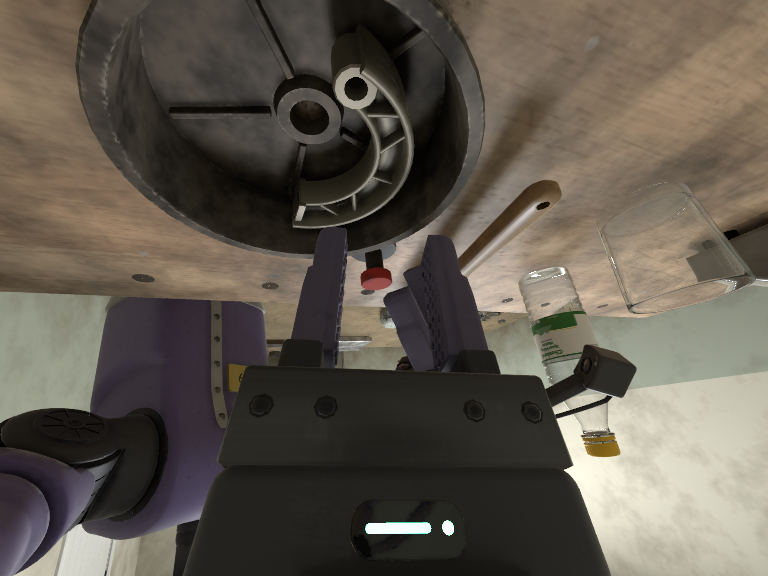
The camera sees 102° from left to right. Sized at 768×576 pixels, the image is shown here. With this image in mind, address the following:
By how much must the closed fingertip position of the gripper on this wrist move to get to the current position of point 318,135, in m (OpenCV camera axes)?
(-0.036, -0.066, 0.041)

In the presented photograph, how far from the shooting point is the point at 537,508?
0.055 metres

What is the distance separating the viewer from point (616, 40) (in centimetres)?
15.3

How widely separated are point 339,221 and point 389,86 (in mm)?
92

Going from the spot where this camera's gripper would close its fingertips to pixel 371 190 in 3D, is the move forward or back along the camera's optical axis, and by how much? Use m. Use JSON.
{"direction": "forward", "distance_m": 0.066}

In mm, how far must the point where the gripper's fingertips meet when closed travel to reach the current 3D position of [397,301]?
64

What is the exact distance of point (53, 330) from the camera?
4.508ft

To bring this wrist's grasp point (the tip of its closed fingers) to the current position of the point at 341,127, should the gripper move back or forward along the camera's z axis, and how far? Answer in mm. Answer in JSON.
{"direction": "forward", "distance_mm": 46}

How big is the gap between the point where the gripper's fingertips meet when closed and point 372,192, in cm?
8.1

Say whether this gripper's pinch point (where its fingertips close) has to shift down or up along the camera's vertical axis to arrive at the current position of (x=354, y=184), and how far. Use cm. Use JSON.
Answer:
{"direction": "up", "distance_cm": 4.4}

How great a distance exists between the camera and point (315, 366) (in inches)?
3.07

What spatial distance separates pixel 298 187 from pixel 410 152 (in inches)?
3.02

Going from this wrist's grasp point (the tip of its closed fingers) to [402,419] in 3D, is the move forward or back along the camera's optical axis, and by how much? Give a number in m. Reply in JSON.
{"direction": "back", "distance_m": 0.065}

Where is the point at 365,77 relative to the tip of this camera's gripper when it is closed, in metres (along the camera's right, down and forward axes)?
(-0.008, -0.064, -0.009)

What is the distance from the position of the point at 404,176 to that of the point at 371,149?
2.4cm

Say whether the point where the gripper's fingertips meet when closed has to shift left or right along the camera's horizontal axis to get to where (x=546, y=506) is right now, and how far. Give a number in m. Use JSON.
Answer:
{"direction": "right", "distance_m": 0.028}

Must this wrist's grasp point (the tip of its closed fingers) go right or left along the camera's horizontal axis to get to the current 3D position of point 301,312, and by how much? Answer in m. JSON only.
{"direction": "left", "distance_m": 0.025}

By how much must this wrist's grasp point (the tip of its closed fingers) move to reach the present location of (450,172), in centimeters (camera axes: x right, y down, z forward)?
(3.4, -4.4, 3.4)

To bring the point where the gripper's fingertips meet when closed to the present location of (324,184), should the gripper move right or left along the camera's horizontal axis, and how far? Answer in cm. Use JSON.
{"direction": "left", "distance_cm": 3.8}

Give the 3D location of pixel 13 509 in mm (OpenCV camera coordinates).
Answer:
(-249, 149, 209)
